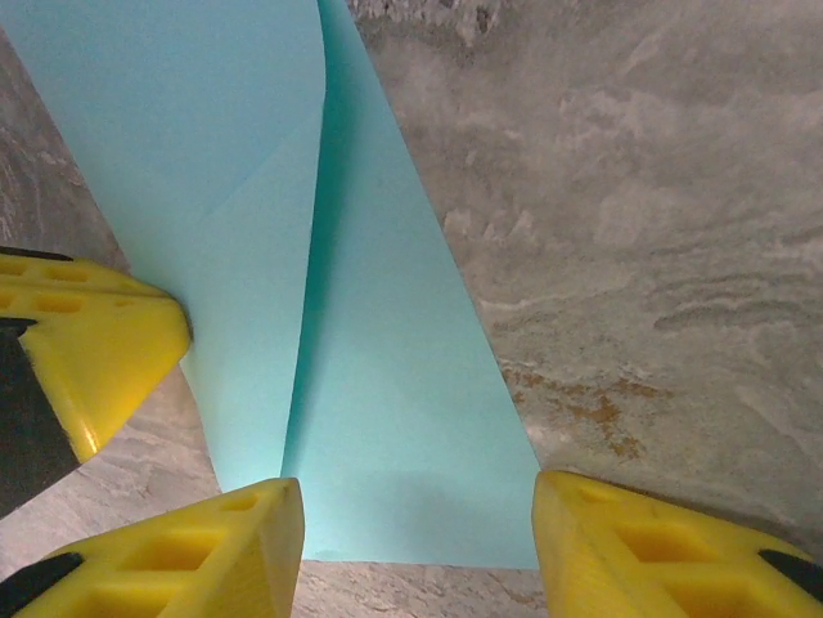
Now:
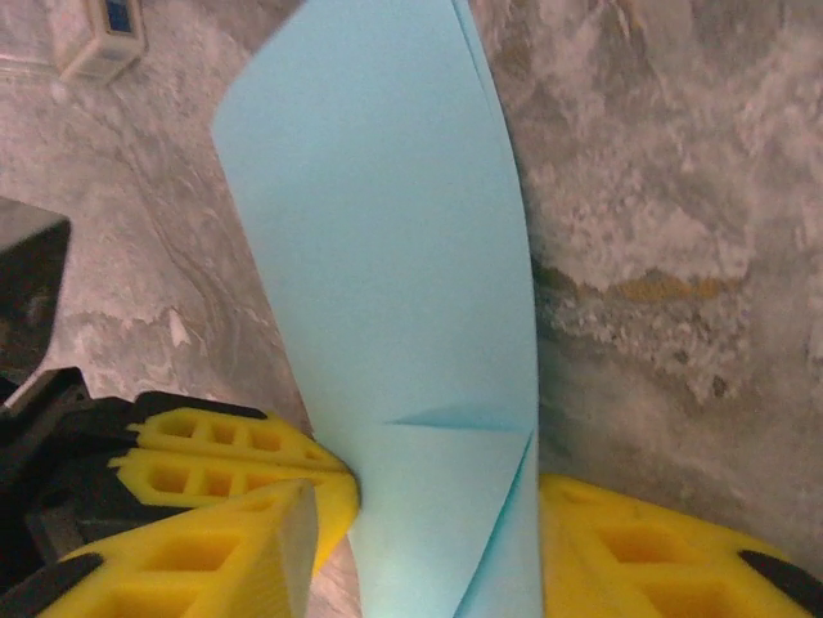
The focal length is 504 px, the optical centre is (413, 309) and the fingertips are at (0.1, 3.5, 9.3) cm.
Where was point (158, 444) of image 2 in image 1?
out of view
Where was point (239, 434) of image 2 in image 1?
[33, 269]
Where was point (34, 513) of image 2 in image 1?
out of view
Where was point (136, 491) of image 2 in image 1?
out of view
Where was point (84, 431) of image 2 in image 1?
out of view
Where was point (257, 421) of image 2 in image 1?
[59, 262]
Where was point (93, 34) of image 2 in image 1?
out of view
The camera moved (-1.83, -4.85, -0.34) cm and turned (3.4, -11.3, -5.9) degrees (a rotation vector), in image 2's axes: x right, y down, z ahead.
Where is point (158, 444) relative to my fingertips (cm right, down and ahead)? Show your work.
Match in image 1: out of view, so can't triangulate
Estimated depth ~ 13.6 cm
Right of the camera = (x - centre x) * depth / focal length = (158 - 413) * 13.6 / 504 = -6.9 cm
Down from the camera = (y - centre y) * depth / focal length = (444 - 309) * 13.6 / 504 = 3.6 cm
Offset = (right, down, depth) - fingertips = (-6.9, 3.6, 13.6) - (0.1, 3.5, 9.3) = (-7.0, 0.1, 4.3) cm
If I closed now, would that point be between the fingertips? no
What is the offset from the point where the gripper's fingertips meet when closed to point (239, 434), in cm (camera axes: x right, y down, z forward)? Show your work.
Match in image 1: (33, 269)
Lens distortion: small
Without the rotation = (33, 269) rotated by (-3.4, 11.3, 5.9) degrees = (175, 272)
Disparity in y = 272 - 434 = -162 px
Pixels from centre = 272 - 309 = -37 px
Depth = (focal length * move down - pixels from centre * move ahead) / disparity = (504 * (-4.85) - (-37) * (-0.34)) / (-162) = (-2444.4 - 12.58) / (-162) = -2456.98 / (-162) = 15.2 cm
Right of the camera = (x - centre x) * depth / focal length = (239 - 413) * 15.2 / 504 = -5.2 cm
Down from the camera = (y - centre y) * depth / focal length = (434 - 309) * 15.2 / 504 = 3.8 cm
Offset = (right, down, depth) - fingertips = (-5.2, 3.8, 15.2) - (0.1, 3.5, 9.3) = (-5.3, 0.3, 5.9) cm
If I closed now, would that point be between the fingertips? no
